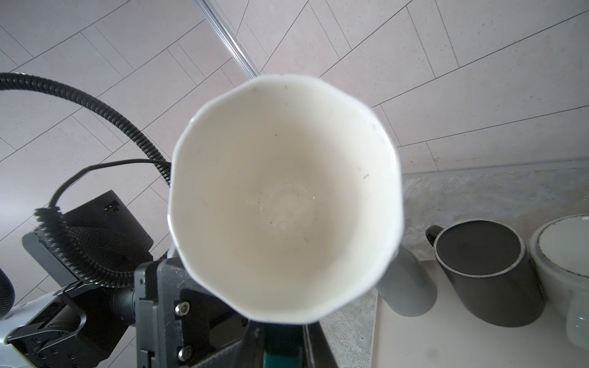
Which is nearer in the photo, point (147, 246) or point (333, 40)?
point (147, 246)

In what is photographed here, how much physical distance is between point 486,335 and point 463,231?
0.120 metres

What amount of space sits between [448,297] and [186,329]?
362 mm

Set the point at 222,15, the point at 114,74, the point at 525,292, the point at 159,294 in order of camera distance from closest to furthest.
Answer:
the point at 159,294 → the point at 525,292 → the point at 114,74 → the point at 222,15

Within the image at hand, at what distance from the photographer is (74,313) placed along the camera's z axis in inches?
6.56

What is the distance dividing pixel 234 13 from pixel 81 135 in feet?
1.737

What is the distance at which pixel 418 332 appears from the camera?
0.981ft

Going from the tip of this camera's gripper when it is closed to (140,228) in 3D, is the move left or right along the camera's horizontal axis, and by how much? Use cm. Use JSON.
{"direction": "left", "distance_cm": 12.7}

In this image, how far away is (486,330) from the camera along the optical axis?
0.836ft

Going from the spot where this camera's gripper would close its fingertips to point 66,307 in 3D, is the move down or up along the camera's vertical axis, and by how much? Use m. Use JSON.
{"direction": "down", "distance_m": 0.033}

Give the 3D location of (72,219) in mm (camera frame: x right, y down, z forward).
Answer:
(-152, 13, 148)

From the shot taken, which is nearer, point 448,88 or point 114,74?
point 448,88

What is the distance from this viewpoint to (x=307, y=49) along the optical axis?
1.742ft

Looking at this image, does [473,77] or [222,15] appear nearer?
[473,77]

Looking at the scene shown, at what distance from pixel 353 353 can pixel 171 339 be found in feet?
1.118

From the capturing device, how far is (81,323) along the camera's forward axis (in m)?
0.170

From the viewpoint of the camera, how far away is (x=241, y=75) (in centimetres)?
71.8

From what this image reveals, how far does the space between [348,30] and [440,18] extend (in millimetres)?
166

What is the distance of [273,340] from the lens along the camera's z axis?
70mm

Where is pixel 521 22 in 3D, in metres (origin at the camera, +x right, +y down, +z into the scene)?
(0.328, -0.228, 0.287)

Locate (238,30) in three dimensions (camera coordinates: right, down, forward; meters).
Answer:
(-0.142, -0.493, 0.644)

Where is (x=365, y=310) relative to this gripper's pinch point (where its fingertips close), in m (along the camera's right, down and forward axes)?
(0.153, 0.141, 0.284)

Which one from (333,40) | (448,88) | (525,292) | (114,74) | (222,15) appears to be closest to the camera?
(525,292)

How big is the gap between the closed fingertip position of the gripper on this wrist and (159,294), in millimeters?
67

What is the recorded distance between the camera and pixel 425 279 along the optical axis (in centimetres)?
30.7

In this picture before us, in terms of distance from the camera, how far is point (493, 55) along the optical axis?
1.065ft

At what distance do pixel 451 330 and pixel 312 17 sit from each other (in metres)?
0.605
